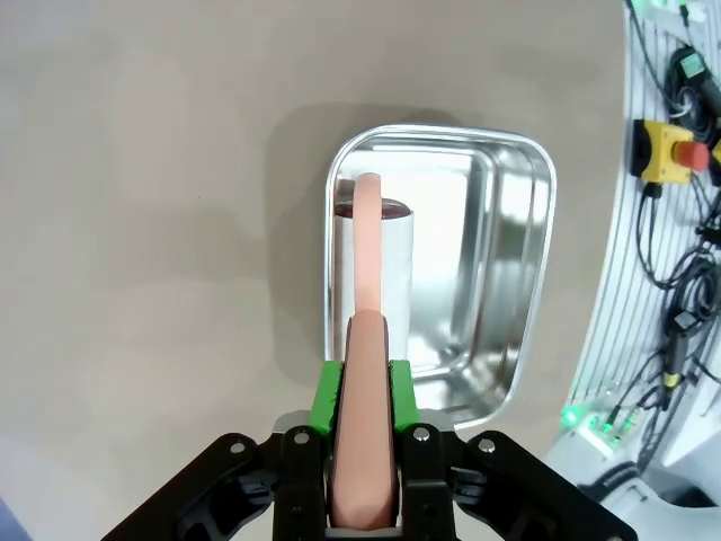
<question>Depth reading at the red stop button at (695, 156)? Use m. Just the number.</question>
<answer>0.356</answer>
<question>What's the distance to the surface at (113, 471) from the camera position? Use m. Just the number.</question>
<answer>0.273</answer>
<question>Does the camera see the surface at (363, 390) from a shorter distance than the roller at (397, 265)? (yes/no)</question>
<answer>Yes</answer>
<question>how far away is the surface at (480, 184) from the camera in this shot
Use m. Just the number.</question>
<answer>0.256</answer>
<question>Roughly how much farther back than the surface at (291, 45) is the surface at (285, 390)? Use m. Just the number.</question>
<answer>0.078</answer>
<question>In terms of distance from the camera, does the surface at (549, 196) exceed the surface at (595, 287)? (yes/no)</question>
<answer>No</answer>
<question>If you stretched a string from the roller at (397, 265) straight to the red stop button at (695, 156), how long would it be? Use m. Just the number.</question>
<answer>0.443</answer>
